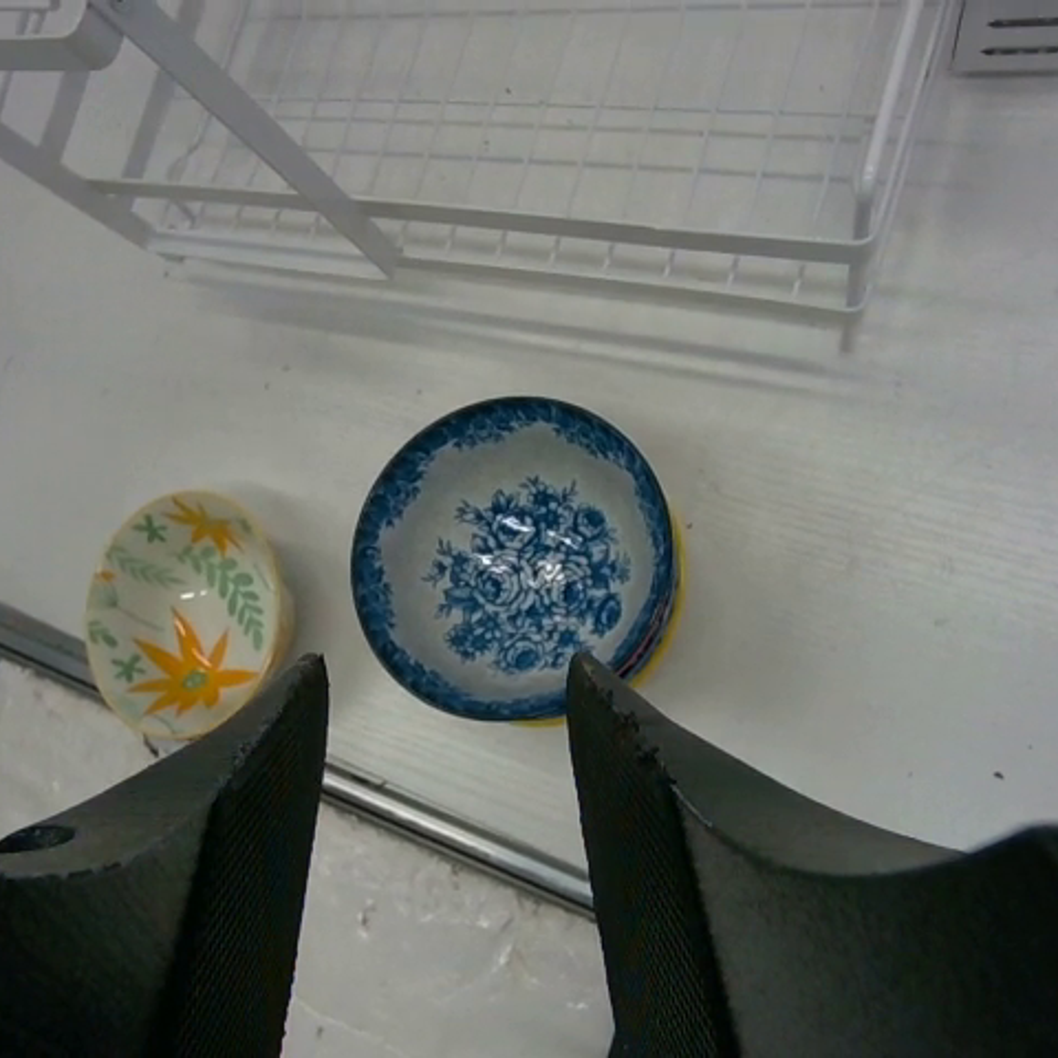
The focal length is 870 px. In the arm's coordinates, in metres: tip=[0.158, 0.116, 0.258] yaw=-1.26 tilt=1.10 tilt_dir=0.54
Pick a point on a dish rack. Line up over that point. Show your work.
Dish rack: at (706, 153)
Spot straight below the gripper: (685, 679)
Gap right in the image ~ 0.021 m
Gap up in the image ~ 0.245 m
Image right, in the arm's axes = (cos(yaw), sin(yaw)) = (cos(-1.26), sin(-1.26)) = (0.306, -0.952)
Image up, in the arm's axes = (-sin(yaw), cos(yaw)) = (0.952, 0.306)
Move = gap right * image right + gap up * image up = 0.021 * (0.306, -0.952) + 0.245 * (0.952, 0.306) = (0.240, 0.055) m
Goal = tip + move = (0.158, 0.116) + (0.240, 0.055) = (0.398, 0.171) m
Length of the move = sqrt(0.240**2 + 0.055**2) = 0.246 m
Lined up already (within 0.02 m)? 0.246 >= 0.02, so no
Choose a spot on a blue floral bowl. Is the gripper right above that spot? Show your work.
Blue floral bowl: at (514, 549)
Spot straight below the gripper: (685, 679)
Gap right in the image ~ -0.053 m
Gap up in the image ~ 0.050 m
Image right, in the arm's axes = (cos(yaw), sin(yaw)) = (cos(-1.26), sin(-1.26)) = (0.306, -0.952)
Image up, in the arm's axes = (-sin(yaw), cos(yaw)) = (0.952, 0.306)
Move = gap right * image right + gap up * image up = -0.053 * (0.306, -0.952) + 0.050 * (0.952, 0.306) = (0.031, 0.066) m
Goal = tip + move = (0.158, 0.116) + (0.031, 0.066) = (0.189, 0.182) m
Length of the move = sqrt(0.031**2 + 0.066**2) = 0.073 m
Lined up (within 0.02 m)? 0.073 >= 0.02, so no
